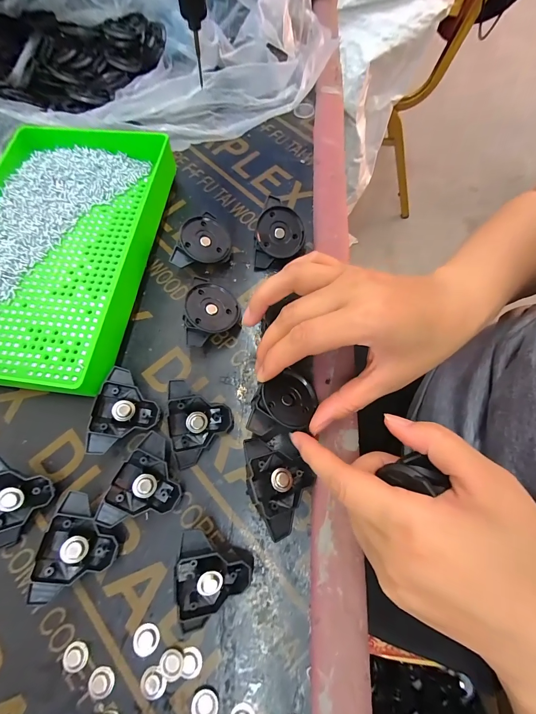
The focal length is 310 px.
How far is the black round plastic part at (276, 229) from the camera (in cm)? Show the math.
Edges: (276, 197), (276, 270)
True size ≈ 6.4 cm
Size in pixels = 270 − 197 = 73 px
Depth = focal length × true size ÷ size in pixels = 310 × 6.4 ÷ 73 = 27.2 cm
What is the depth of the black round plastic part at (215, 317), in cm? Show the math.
Edges: (200, 280), (200, 347)
True size ≈ 5.5 cm
Size in pixels = 347 − 280 = 67 px
Depth = focal length × true size ÷ size in pixels = 310 × 5.5 ÷ 67 = 25.4 cm
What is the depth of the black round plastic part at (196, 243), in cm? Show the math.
Edges: (172, 253), (231, 252)
True size ≈ 5.2 cm
Size in pixels = √((231 − 172)² + (253 − 252)²) = 59 px
Depth = focal length × true size ÷ size in pixels = 310 × 5.2 ÷ 59 = 27.3 cm
